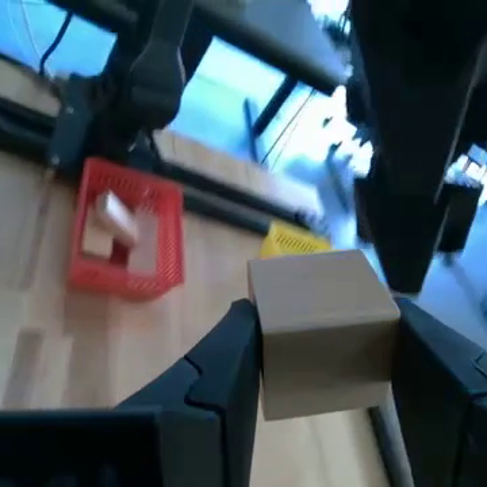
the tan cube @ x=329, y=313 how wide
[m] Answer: 0.028 m
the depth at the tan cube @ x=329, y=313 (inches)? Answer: 3.5 in
